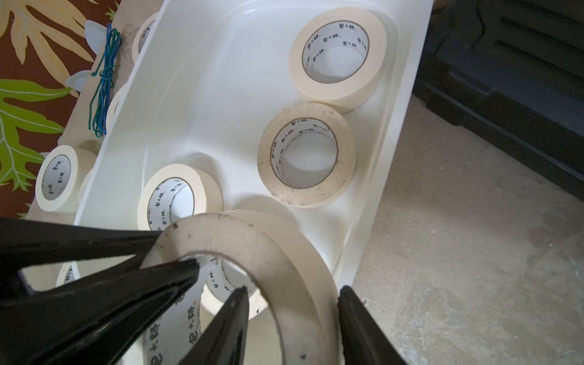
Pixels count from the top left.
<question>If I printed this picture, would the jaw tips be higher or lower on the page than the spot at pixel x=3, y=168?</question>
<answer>lower</answer>
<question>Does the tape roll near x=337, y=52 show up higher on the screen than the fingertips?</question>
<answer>yes</answer>
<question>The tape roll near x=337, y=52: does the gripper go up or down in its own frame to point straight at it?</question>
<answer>up</answer>
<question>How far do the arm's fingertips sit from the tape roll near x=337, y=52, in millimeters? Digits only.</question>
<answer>299</answer>
